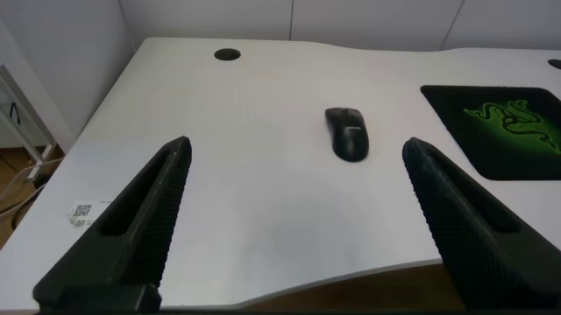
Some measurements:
**Question:** answer left or right: which way must the white printed label near (86,211) move to be horizontally centred in the image?
**Answer:** right

**Question:** The white printed label near (86,211) is the target. Which way does the mouse near (344,118) have to move in the image to reach it, right or left?
**Answer:** left

**Question:** Does the mouse near (344,118) measure under 0.07m across?
**Answer:** yes

**Question:** To put the white printed label near (86,211) at the mouse near (344,118), which way in the frame must it move? Answer with up or down.
**Answer:** up

